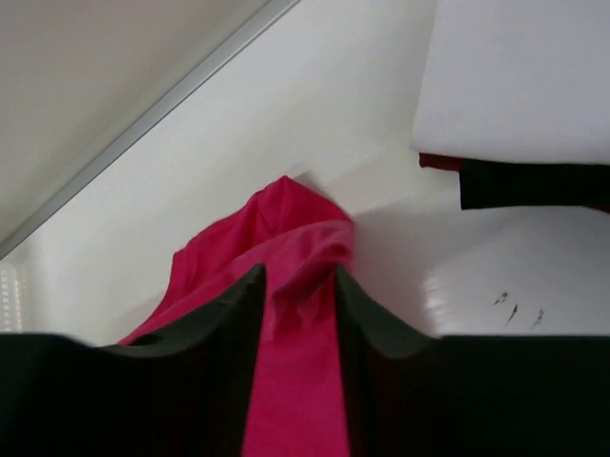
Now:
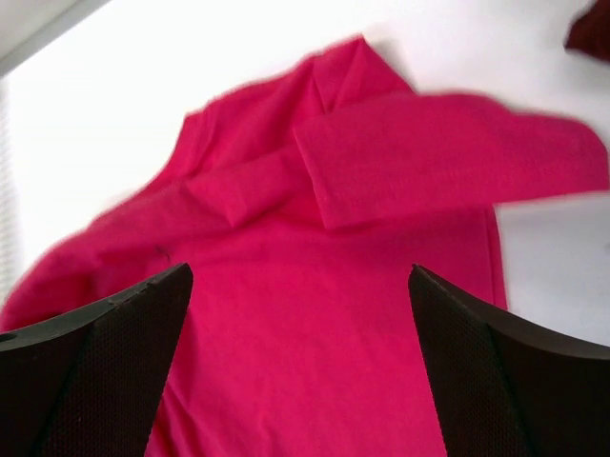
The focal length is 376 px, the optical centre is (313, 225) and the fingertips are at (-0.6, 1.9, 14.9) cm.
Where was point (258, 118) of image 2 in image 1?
[226, 248]
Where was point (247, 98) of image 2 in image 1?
[217, 232]
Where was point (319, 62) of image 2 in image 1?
[262, 199]
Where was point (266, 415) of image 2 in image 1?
out of view
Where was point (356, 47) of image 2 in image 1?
[284, 183]
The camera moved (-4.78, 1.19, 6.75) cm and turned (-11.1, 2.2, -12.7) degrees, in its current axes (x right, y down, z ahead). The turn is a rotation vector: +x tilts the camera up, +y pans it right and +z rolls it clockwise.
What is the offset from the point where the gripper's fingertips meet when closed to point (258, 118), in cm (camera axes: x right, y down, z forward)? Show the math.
In image 1: (226, 248)
Lens distortion: small
Without the rotation = (226, 248) rotated by (11.1, -2.2, 12.7) degrees = (215, 153)
Disparity in x = 215 - 258 = -43 px
Pixels from centre = 215 - 313 = -98 px
Depth = (focal length * move right - pixels from centre * move ahead) / disparity = (376 * (-4.78) - (-98) * 6.75) / (-43) = (-1797.28 - (-661.5)) / (-43) = -1135.78 / (-43) = 26.4 cm
Right of the camera = (x - centre x) * depth / focal length = (258 - 313) * 26.4 / 376 = -3.9 cm
Down from the camera = (y - centre y) * depth / focal length = (118 - 225) * 26.4 / 376 = -7.5 cm
Offset = (right, down, depth) - fingertips = (-3.9, -7.5, 26.4) - (-0.6, 1.9, 14.9) = (-3.3, -9.4, 11.5) cm
Between the fingers? no
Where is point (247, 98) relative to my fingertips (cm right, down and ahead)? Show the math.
In image 1: (217, 232)
Lens distortion: small
Without the rotation = (217, 232) rotated by (11.1, -2.2, 12.7) degrees = (208, 135)
Disparity in x = 208 - 247 = -39 px
Pixels from centre = 208 - 313 = -105 px
Depth = (focal length * move right - pixels from centre * move ahead) / disparity = (376 * (-4.78) - (-105) * 6.75) / (-39) = (-1797.28 - (-708.75)) / (-39) = -1088.53 / (-39) = 27.9 cm
Right of the camera = (x - centre x) * depth / focal length = (247 - 313) * 27.9 / 376 = -4.9 cm
Down from the camera = (y - centre y) * depth / focal length = (98 - 225) * 27.9 / 376 = -9.4 cm
Offset = (right, down, depth) - fingertips = (-4.9, -9.4, 27.9) - (-0.6, 1.9, 14.9) = (-4.3, -11.3, 13.0) cm
Between the fingers? no
